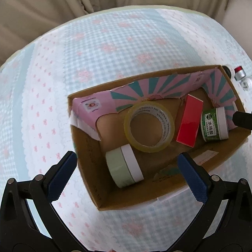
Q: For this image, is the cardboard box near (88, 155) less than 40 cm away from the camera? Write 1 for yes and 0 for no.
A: 1
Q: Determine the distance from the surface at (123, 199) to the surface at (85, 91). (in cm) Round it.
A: 17
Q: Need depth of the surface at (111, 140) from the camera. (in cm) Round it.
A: 25
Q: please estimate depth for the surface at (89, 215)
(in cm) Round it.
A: 21
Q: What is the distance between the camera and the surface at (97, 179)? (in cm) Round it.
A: 17
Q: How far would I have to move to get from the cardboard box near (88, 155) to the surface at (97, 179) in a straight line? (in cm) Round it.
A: 4
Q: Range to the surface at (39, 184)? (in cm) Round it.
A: 6
